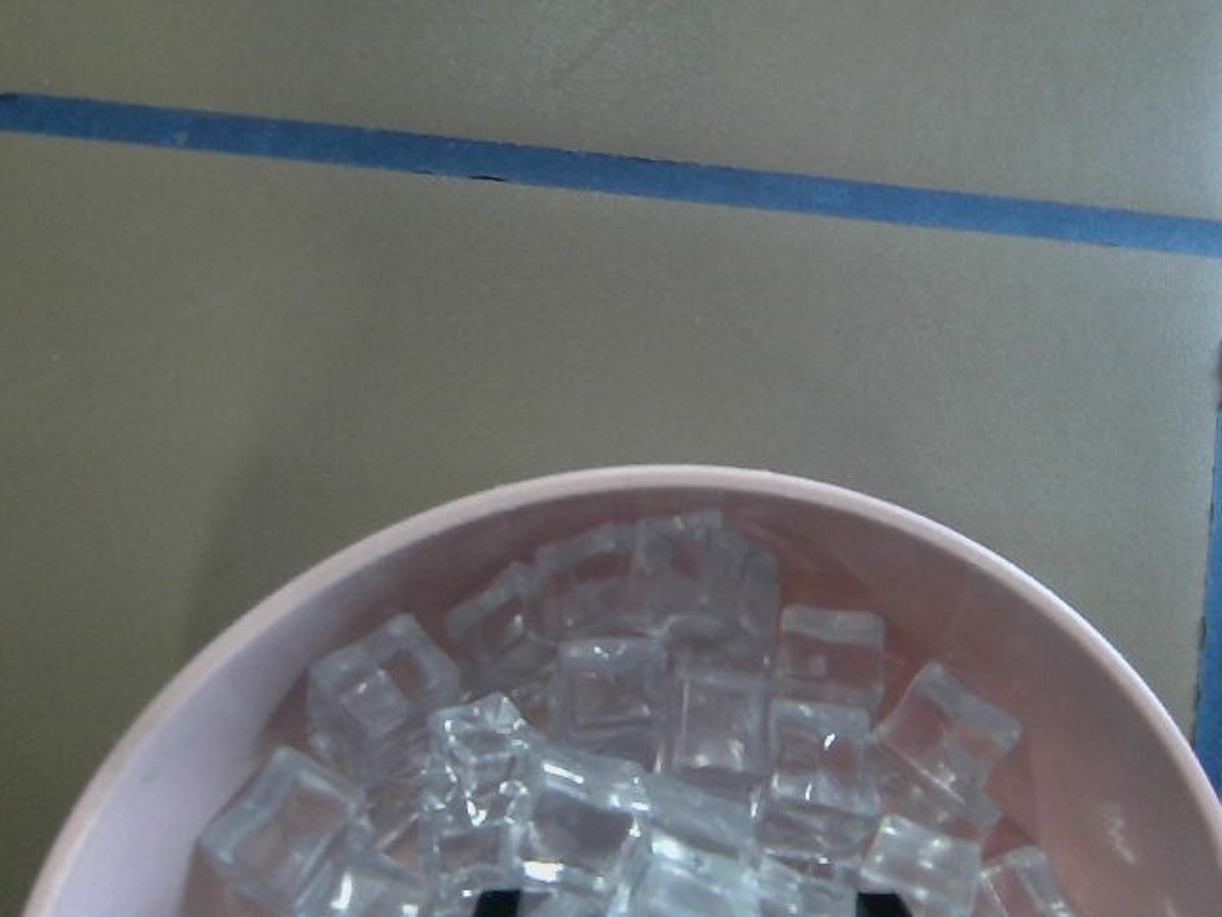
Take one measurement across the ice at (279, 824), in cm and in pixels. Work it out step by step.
True size ≈ 2.6 cm
Edge pixels: (241, 793), (339, 874)
Apparent size = sqrt((339 - 241)^2 + (874 - 793)^2) = 127 px
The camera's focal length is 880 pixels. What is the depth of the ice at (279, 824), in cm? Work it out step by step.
Distance = focal length * true size / apparent size = 880 * 2.6 / 127 = 18.0 cm
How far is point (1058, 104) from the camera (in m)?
0.243
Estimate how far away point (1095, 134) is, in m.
0.244
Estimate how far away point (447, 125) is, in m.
0.229
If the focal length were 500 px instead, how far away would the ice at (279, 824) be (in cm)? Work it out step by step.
Distance = focal length * true size / apparent size = 500 * 2.6 / 127 = 10.2 cm
